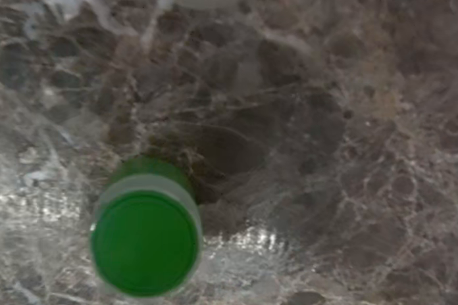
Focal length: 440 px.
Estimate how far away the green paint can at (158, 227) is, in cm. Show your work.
Actual size ≈ 3.0 cm
Opposite edges: (91, 227), (200, 227)
Apparent size = 200 - 91 = 109 px
Distance from the camera = focal length · actual size / apparent size = 440 · 3.0 / 109 = 12.1 cm
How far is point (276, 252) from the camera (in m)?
0.165
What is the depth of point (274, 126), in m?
0.151
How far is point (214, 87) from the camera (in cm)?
14.6
